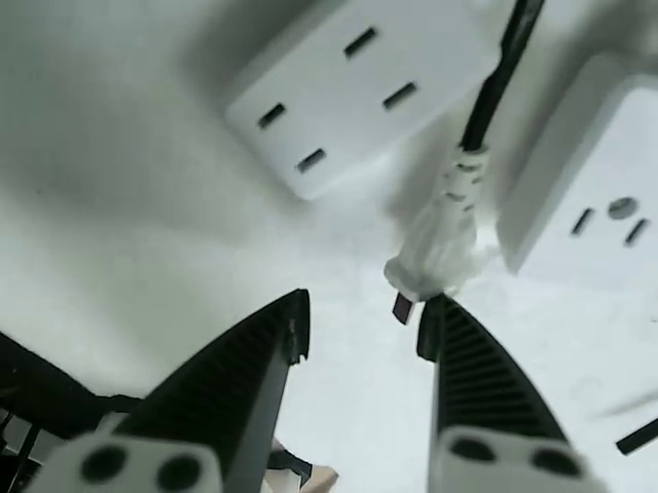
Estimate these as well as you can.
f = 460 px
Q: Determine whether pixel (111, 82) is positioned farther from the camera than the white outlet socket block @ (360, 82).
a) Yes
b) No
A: a
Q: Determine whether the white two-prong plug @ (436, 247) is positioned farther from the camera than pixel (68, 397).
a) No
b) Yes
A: a
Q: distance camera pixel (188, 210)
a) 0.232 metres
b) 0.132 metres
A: b
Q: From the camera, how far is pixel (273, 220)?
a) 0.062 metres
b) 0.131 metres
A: b
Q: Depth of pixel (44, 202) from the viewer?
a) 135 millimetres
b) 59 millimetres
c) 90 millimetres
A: a
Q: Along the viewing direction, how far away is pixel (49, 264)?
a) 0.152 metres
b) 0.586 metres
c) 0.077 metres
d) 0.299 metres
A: a
